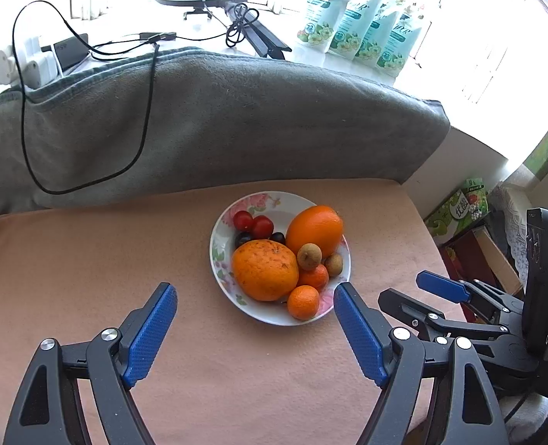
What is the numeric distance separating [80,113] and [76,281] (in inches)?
7.01

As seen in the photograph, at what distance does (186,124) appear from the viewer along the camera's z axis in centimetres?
18.4

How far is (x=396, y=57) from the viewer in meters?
0.309

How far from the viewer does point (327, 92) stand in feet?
0.657

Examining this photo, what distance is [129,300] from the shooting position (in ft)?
0.652

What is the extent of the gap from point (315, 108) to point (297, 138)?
1.59 inches

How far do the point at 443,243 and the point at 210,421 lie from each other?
697mm

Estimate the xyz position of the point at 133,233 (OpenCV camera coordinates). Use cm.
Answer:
(-15.5, 1.3, 23.0)

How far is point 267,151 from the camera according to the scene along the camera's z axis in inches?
9.54

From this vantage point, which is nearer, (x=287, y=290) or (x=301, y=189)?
(x=287, y=290)

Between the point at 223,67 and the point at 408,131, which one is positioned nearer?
the point at 223,67

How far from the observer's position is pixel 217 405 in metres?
0.172

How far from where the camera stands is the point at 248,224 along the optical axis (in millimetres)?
245

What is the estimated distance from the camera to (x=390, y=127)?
26.1cm

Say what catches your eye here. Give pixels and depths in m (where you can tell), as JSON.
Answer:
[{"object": "black cable", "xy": [23, 118]}, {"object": "peach blanket", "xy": [104, 274], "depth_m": 0.205}, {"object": "grey blanket", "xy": [221, 118], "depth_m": 0.187}, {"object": "floral plate", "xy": [217, 235], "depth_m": 0.229}]

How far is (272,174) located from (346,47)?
25.2 centimetres

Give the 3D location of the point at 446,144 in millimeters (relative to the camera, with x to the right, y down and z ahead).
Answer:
(359, -158, 378)

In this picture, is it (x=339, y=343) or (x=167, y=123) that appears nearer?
(x=167, y=123)
